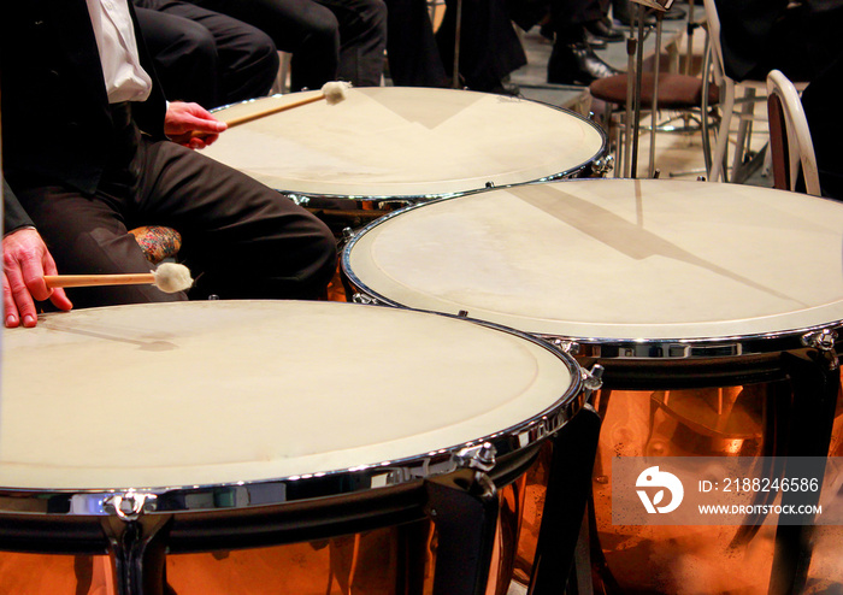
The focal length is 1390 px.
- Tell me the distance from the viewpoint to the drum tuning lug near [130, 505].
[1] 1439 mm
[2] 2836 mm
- 1
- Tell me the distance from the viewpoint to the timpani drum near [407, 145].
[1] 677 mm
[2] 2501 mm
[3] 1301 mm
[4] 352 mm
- 2
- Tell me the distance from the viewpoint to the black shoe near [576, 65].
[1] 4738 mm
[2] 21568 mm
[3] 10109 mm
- 1
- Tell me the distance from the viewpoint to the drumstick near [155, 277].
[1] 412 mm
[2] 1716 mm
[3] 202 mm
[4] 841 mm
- 2
